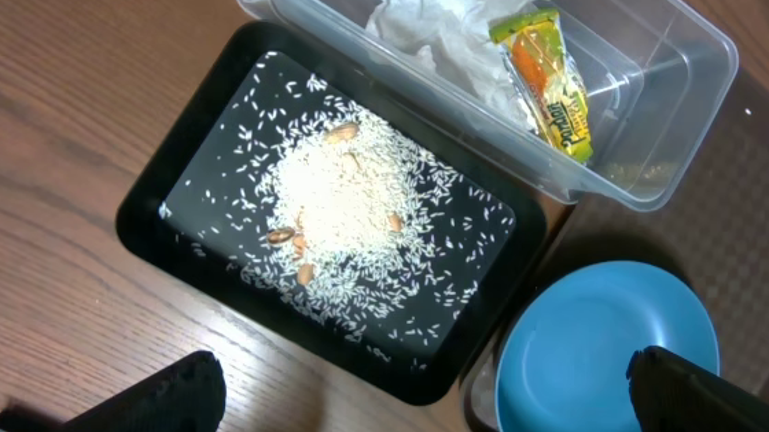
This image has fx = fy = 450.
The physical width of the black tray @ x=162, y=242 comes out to 0.21 m.
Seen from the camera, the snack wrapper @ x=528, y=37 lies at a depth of 0.33 m.
